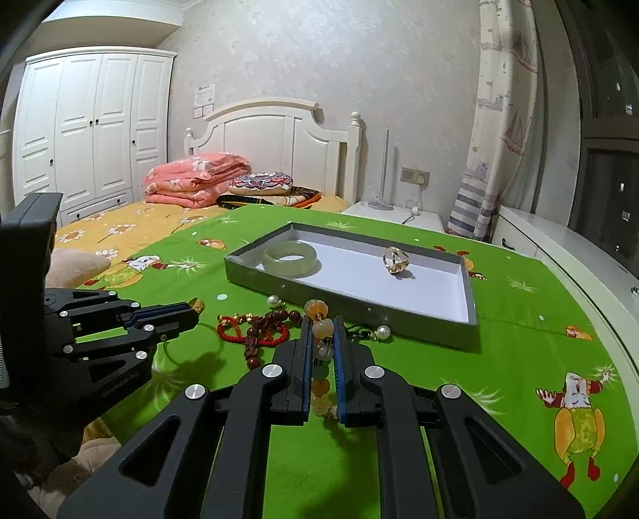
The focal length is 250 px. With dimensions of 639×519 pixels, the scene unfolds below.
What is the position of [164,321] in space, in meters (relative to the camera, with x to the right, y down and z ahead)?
(-0.112, 0.042, 0.148)

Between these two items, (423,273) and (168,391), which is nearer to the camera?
(168,391)

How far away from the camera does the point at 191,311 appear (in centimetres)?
17.3

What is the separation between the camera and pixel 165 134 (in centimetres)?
188.1

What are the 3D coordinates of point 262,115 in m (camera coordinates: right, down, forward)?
(-0.412, -1.039, 1.463)

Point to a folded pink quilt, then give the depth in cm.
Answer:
[192, 180], 126.9 cm

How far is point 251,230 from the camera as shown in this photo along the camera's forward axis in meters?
0.469

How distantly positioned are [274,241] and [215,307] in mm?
161

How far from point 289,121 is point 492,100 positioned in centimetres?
122.9

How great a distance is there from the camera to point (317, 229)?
41.0 centimetres

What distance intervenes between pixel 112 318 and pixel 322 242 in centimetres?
32.8

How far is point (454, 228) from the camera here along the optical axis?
105.5 cm

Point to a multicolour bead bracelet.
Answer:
(322,329)

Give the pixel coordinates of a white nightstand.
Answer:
[399, 216]

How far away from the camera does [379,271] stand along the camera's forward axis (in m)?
0.338

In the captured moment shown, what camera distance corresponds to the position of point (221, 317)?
0.765 feet

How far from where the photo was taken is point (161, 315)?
149mm

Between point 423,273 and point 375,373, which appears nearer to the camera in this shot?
point 375,373

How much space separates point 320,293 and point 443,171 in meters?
1.361

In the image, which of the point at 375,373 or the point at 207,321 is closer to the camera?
the point at 375,373

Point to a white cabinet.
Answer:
(559,248)
